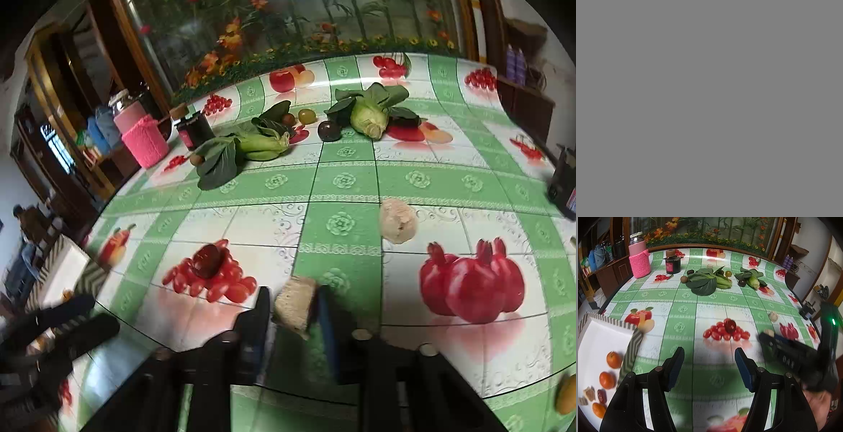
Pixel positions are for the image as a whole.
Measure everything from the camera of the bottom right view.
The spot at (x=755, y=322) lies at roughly 22.8 centimeters from the camera.
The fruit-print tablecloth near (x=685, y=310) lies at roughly 22.3 centimeters from the camera.
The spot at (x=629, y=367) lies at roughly 11.8 centimeters from the camera.
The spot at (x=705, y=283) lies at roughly 26.2 centimeters from the camera.
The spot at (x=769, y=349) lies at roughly 18.8 centimeters from the camera.
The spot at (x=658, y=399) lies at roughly 4.4 centimeters from the camera.
